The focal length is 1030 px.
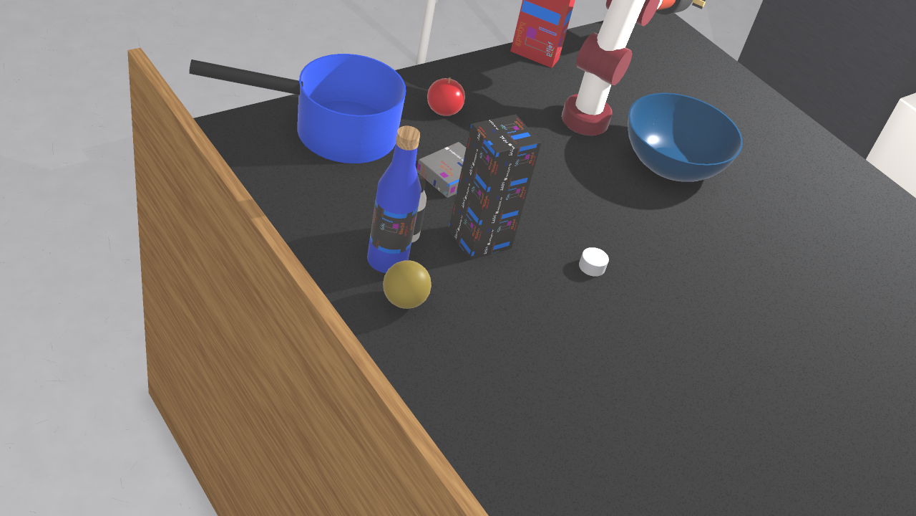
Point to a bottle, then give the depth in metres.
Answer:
(396, 204), 1.389 metres

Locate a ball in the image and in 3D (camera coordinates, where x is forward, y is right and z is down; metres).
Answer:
(406, 284), at (1.389, -0.069, 0.036)

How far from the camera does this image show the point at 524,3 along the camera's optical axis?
1.89 metres

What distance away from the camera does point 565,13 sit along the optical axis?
1864 millimetres

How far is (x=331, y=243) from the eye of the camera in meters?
1.50

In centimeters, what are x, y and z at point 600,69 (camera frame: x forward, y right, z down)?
(172.0, 23.8, -31.4)

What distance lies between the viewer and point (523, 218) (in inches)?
63.67

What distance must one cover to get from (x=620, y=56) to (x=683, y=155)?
0.733 feet

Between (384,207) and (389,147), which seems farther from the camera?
(389,147)

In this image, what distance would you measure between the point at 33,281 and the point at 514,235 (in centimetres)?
122.1

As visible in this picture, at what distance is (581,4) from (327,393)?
254.0 cm

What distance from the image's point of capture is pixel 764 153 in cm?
186.1

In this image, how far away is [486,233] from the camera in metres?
1.50

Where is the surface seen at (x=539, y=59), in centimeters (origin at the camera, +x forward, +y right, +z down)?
(194.3, 15.5, -37.4)

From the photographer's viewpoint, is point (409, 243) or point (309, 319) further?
point (409, 243)

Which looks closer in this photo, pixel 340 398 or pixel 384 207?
pixel 340 398

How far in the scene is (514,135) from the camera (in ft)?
4.67

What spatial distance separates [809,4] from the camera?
2922mm

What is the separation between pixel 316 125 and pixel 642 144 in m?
0.53
